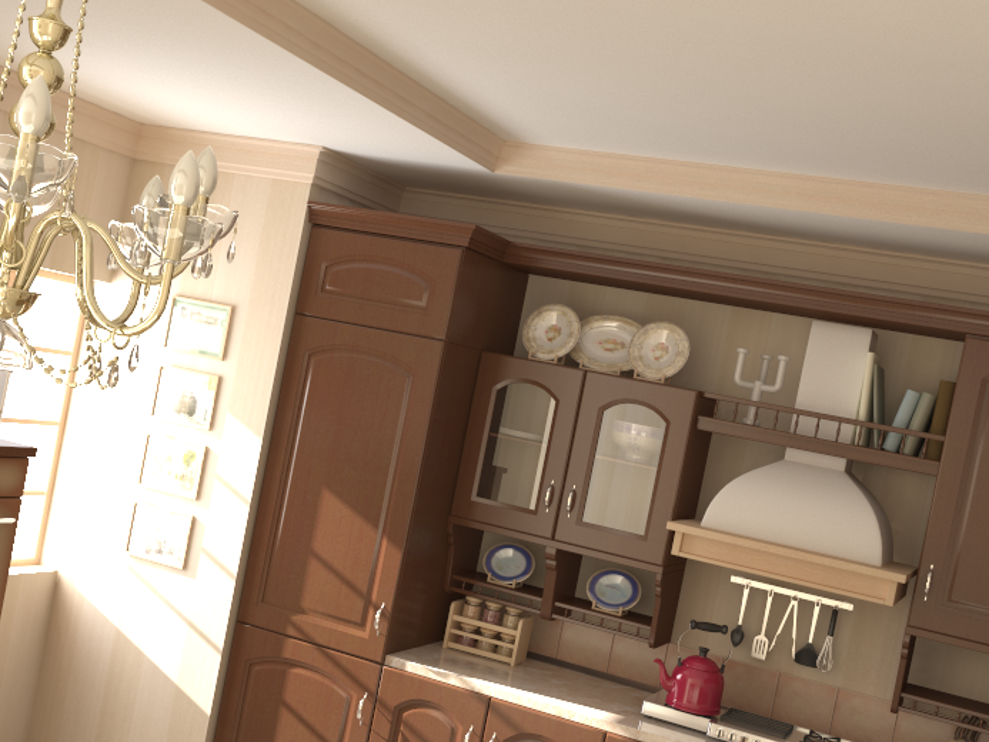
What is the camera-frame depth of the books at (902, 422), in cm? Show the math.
Edge pixels: (915, 391), (888, 451)
Physical size across the line of sight ≈ 21.6 cm
Size in pixels = sqrt((915 - 888)^2 + (451 - 391)^2) = 66 px
Focal length ≈ 1270 px
Distance = focal length * physical size / size in pixels = 1270 * 21.6 / 66 = 415.6 cm
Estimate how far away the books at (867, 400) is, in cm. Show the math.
Edge pixels: (875, 354), (863, 446)
Physical size across the line of sight ≈ 30.7 cm
Size in pixels = sqrt((875 - 863)^2 + (446 - 354)^2) = 93 px
Distance = focal length * physical size / size in pixels = 1270 * 30.7 / 93 = 419.2 cm
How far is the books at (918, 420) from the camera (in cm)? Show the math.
Edge pixels: (932, 394), (907, 454)
Physical size across the line of sight ≈ 21.2 cm
Size in pixels = sqrt((932 - 907)^2 + (454 - 394)^2) = 65 px
Distance = focal length * physical size / size in pixels = 1270 * 21.2 / 65 = 414.2 cm
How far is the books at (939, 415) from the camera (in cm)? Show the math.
Edge pixels: (947, 380), (931, 460)
Physical size across the line of sight ≈ 26.3 cm
Size in pixels = sqrt((947 - 931)^2 + (460 - 380)^2) = 82 px
Distance = focal length * physical size / size in pixels = 1270 * 26.3 / 82 = 407.3 cm
